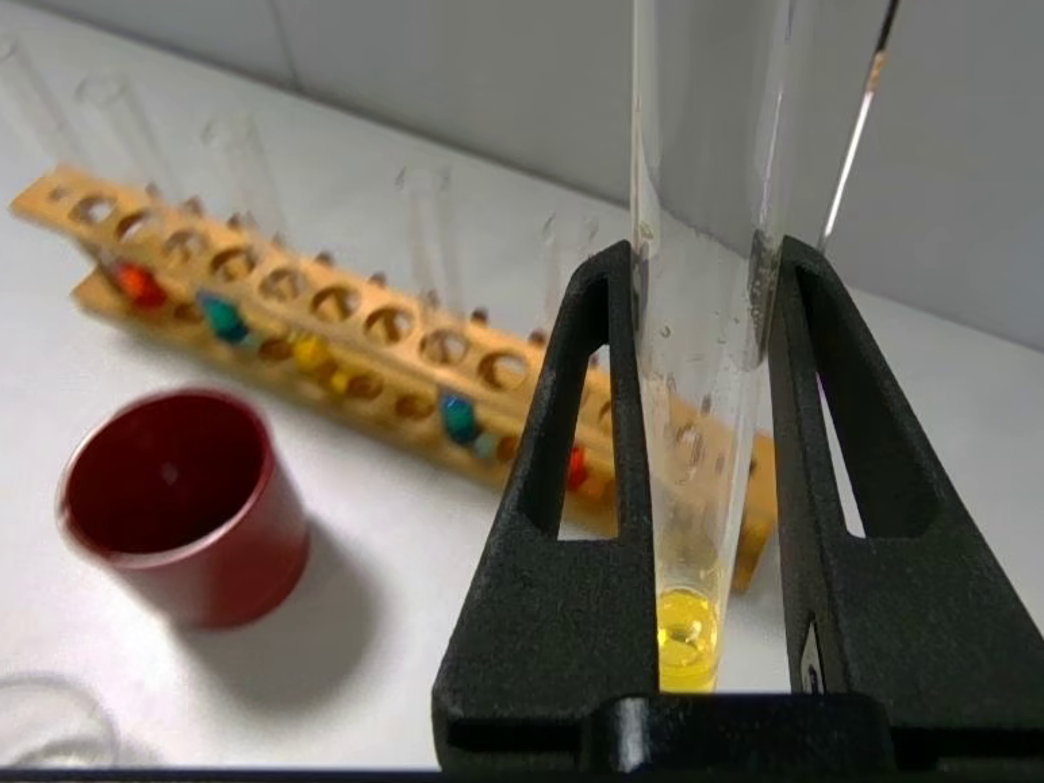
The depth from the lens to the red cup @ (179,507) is 41.0 cm.
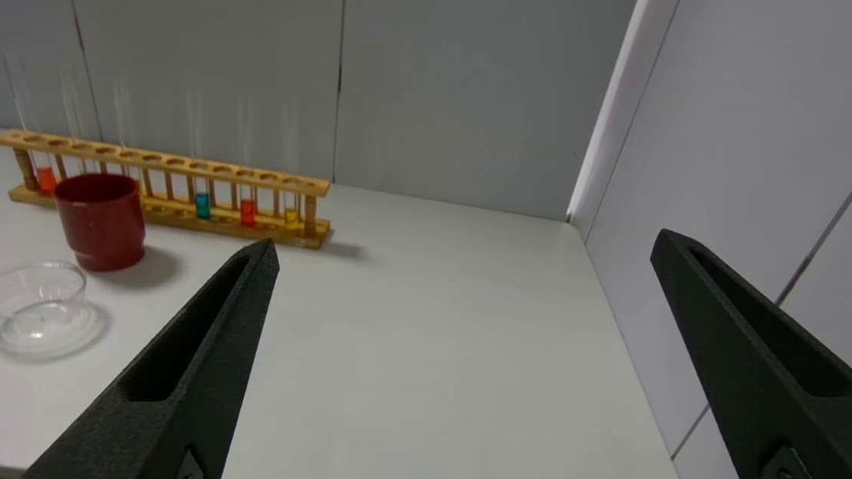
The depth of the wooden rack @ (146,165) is 60.8 cm.
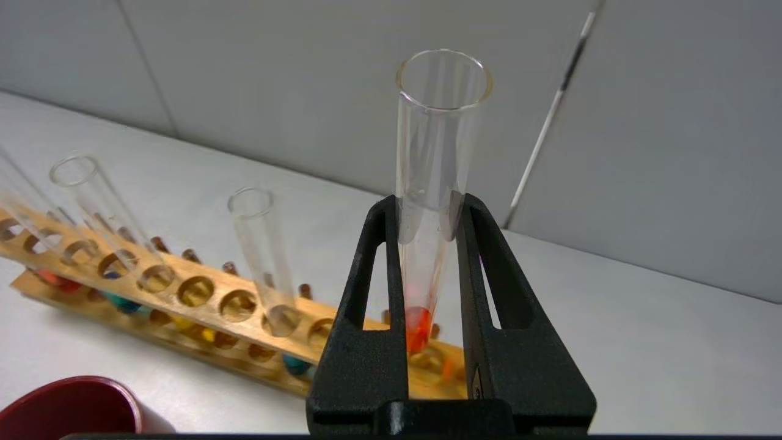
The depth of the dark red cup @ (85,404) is 21.6 cm.
